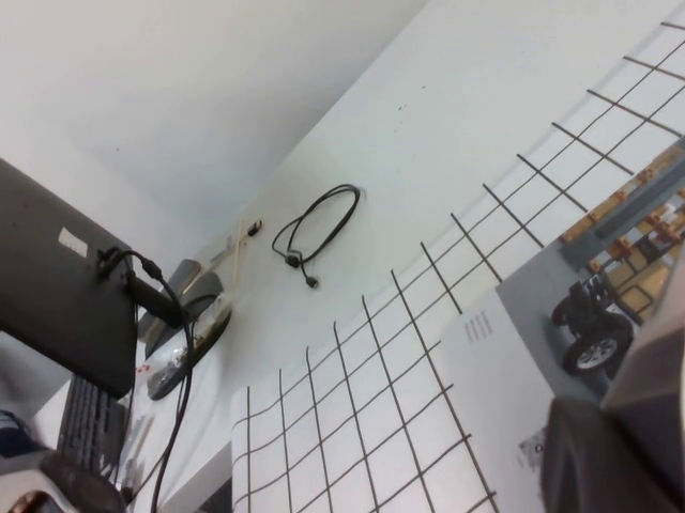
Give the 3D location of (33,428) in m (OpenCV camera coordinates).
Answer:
(-0.528, 0.272, 1.128)

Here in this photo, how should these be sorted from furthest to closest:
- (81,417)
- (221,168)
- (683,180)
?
(221,168)
(81,417)
(683,180)

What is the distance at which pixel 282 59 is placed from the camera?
113.5 centimetres

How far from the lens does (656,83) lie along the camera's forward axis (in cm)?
52.6

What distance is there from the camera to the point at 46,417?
1.11 meters

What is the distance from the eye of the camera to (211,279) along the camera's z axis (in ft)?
3.10

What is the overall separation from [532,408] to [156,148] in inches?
38.42

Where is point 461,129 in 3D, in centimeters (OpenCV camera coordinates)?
(13.4, -15.5, 71.7)

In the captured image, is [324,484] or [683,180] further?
[324,484]

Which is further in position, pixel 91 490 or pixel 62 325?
pixel 62 325

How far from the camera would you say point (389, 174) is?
77.7 centimetres

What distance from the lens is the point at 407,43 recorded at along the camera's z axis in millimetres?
1033

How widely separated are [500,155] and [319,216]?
286 mm

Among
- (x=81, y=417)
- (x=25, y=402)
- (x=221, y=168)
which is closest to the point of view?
(x=81, y=417)

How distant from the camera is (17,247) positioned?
704mm

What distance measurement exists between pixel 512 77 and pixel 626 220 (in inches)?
12.75

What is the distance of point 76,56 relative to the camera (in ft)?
3.60

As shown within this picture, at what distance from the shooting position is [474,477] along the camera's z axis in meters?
0.41

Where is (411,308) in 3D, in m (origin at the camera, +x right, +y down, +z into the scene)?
(0.063, 0.033, 0.572)

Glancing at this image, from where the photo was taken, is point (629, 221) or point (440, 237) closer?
point (629, 221)

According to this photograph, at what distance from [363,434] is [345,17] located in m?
0.82

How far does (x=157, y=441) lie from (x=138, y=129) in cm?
63.9

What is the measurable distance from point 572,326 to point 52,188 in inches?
42.35
